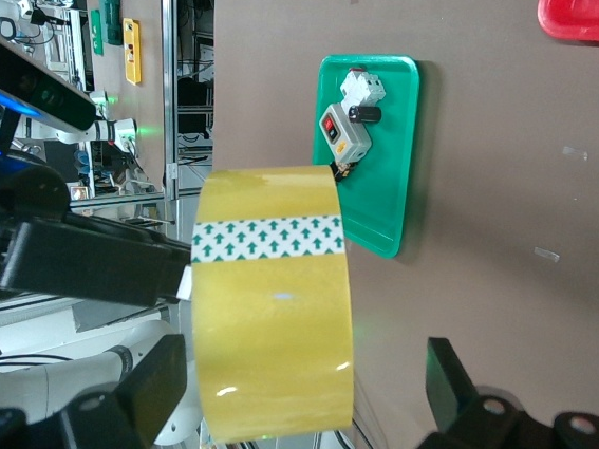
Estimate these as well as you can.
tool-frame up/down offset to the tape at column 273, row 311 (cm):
up by 2.6
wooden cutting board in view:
nope
